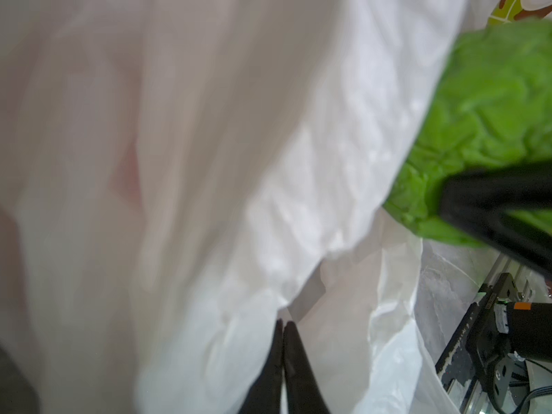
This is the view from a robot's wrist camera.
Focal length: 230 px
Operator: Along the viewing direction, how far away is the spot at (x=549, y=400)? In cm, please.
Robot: 31.5 centimetres
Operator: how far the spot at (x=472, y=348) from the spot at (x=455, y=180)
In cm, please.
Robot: 30.1 centimetres
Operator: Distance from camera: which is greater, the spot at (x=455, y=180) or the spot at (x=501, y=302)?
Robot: The spot at (x=501, y=302)
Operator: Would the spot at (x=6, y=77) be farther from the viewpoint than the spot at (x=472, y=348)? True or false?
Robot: False
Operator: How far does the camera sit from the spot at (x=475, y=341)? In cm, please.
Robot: 26.0 centimetres
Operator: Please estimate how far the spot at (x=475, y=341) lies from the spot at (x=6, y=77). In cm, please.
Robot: 42.7 centimetres
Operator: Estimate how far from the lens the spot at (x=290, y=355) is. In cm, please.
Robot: 7.4 centimetres
